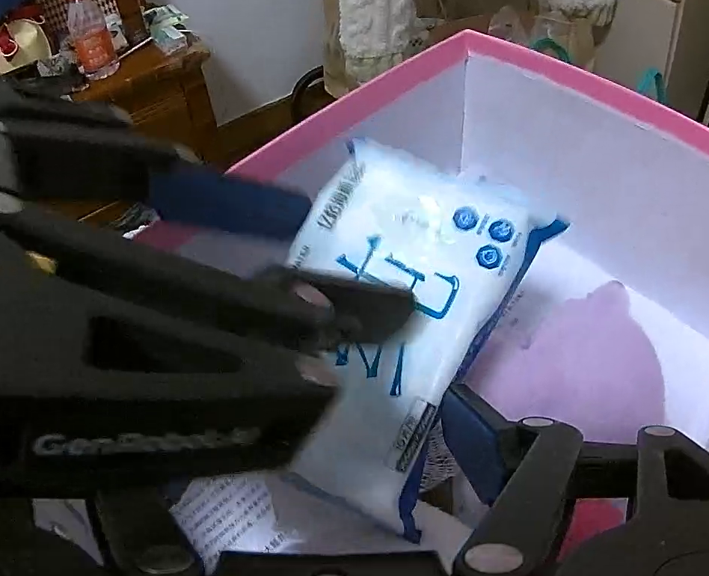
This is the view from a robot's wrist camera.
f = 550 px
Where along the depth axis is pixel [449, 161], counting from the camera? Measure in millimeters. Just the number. 311
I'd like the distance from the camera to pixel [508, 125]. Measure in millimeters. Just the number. 281
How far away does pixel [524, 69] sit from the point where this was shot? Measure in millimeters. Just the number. 252
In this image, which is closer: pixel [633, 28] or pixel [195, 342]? pixel [195, 342]
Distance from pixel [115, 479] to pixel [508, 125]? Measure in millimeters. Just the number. 265
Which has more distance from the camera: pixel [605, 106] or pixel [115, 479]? pixel [605, 106]
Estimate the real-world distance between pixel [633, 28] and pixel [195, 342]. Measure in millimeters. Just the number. 1184
